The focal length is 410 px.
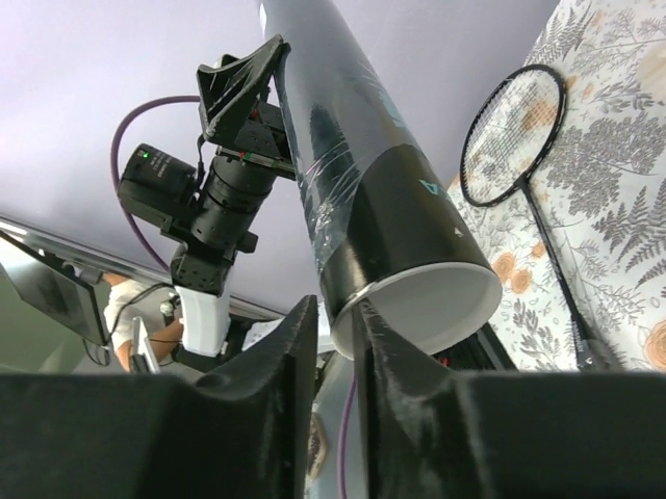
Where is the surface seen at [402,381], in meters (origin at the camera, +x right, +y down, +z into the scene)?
(0.012, 0.023, 0.073)

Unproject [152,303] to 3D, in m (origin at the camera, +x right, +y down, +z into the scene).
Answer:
(-0.365, 0.097, 0.802)

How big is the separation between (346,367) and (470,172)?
1.525ft

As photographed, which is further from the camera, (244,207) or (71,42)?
(71,42)

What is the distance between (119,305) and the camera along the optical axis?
2.718ft

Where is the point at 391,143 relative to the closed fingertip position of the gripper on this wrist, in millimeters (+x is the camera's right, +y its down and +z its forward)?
(24, -65, 18)

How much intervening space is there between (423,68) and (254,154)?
0.47 metres

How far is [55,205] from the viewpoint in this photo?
74.5 cm

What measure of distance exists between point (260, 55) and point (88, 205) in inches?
24.61

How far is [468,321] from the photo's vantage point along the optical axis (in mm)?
158

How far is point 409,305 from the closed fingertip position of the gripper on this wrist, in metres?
0.03

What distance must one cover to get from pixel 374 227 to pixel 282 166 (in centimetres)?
20.8

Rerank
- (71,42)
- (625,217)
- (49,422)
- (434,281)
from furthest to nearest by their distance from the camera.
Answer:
(71,42)
(625,217)
(434,281)
(49,422)

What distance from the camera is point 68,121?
2.215 ft

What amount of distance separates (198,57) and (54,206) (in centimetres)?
38.9

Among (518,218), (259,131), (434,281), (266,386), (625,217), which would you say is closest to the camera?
(266,386)

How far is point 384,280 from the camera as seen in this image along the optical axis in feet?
0.41

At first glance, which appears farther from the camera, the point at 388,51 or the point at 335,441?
the point at 335,441

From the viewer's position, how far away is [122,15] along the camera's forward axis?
2.005ft

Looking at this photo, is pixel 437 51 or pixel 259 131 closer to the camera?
pixel 259 131

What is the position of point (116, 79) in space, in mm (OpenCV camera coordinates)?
(-357, -282, 651)

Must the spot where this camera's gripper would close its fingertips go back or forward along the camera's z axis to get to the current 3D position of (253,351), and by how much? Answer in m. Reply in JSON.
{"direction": "back", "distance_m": 0.056}

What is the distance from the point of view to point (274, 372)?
0.08m

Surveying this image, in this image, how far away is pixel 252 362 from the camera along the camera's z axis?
0.281 feet

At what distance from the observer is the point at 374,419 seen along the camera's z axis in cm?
8.3

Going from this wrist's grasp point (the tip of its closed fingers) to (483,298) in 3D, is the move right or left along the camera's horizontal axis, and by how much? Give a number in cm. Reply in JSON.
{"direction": "right", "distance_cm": 5.6}

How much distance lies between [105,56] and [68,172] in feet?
0.71
